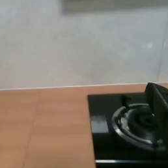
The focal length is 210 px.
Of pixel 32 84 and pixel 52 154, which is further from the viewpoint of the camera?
pixel 32 84

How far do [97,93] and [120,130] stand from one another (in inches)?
9.27

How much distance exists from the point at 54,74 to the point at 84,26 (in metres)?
0.230

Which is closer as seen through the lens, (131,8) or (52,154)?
(52,154)

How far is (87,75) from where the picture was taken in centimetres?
90.5

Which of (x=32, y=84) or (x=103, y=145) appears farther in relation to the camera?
(x=32, y=84)

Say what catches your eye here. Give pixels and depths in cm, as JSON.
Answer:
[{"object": "stove", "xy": [137, 139], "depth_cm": 65.5}]

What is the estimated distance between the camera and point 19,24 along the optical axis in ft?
2.518

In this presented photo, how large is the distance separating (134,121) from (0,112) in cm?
47.1

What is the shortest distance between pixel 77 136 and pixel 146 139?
0.202 metres

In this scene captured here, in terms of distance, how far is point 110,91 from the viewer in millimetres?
897

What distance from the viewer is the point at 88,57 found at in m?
0.863

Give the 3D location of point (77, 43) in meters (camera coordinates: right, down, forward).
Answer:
(-0.027, -0.156, 0.829)

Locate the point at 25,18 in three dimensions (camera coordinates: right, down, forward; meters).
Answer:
(-0.213, -0.239, 0.761)

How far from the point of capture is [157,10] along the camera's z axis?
31.44 inches

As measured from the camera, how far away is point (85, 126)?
704 mm

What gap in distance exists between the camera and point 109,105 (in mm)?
810

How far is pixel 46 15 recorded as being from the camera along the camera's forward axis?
2.506 ft
